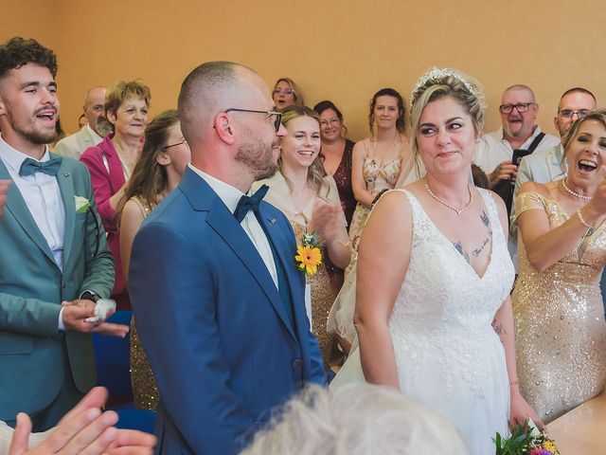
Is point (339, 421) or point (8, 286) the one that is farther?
point (8, 286)

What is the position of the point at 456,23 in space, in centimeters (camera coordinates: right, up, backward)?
(135, 179, -544)

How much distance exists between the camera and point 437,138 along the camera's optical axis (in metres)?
2.00

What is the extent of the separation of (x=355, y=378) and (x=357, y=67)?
178 inches

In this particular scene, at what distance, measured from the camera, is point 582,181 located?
2.54 meters

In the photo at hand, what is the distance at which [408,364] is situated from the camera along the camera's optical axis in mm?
1960

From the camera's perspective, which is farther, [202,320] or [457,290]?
[457,290]

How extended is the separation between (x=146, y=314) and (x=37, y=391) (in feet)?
3.10

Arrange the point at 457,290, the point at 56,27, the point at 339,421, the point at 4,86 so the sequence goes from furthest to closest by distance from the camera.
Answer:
the point at 56,27 > the point at 4,86 > the point at 457,290 > the point at 339,421

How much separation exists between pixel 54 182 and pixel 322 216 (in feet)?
3.27

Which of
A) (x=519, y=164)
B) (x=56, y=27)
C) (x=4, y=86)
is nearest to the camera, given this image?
(x=4, y=86)

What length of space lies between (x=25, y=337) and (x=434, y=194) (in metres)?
1.45

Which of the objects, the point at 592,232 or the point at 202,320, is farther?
the point at 592,232

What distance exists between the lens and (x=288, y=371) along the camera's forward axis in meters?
1.58

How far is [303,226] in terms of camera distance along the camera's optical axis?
135 inches

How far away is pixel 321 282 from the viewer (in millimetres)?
3404

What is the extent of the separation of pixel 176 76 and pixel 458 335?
659 cm

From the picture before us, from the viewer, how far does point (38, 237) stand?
2100 millimetres

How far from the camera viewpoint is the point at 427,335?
6.51ft

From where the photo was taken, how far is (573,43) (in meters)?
4.95

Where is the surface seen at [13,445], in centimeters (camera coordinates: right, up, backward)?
(-49, -37, -106)

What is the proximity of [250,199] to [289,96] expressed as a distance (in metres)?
4.83

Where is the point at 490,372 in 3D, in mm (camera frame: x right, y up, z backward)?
(598, -462, -1986)
